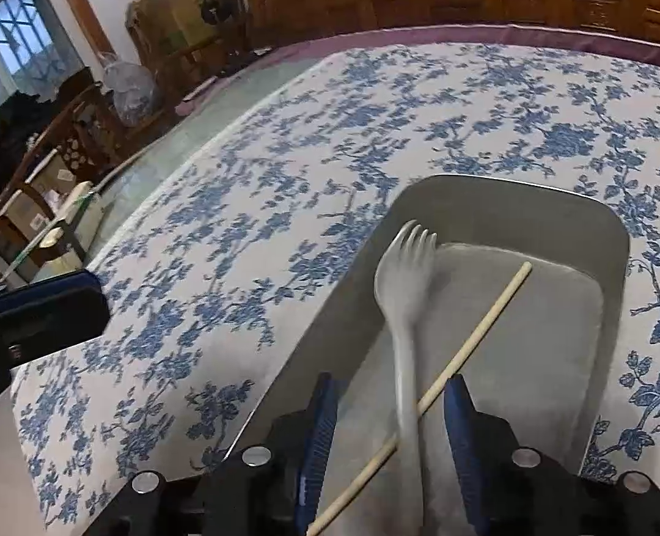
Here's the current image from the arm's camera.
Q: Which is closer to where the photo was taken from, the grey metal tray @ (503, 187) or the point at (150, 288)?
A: The grey metal tray @ (503, 187)
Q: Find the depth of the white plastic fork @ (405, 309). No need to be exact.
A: 193mm
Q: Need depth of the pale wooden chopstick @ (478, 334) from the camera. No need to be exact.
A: 185mm
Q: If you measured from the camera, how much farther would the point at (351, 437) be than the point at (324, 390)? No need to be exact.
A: 66mm
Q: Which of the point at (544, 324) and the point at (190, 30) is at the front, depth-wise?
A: The point at (544, 324)
